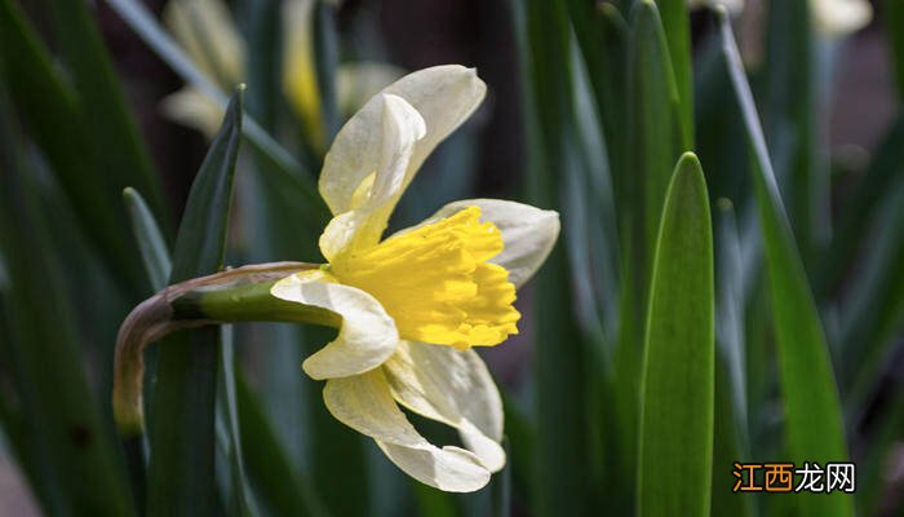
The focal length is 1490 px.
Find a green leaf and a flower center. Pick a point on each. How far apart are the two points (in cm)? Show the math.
Green leaf: pixel (194, 347), depth ≈ 29.0 cm
Flower center: pixel (439, 282), depth ≈ 29.3 cm
Difference across the image ≈ 4.9 cm
Depth difference = 29.3 − 29.0 = 0.3 cm
Total distance = √(difference across the image² + depth difference²) = √(4.9² + 0.3²) = 4.9 cm
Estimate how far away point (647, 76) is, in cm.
34.9
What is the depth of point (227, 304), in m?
0.280
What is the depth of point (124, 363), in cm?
29.6
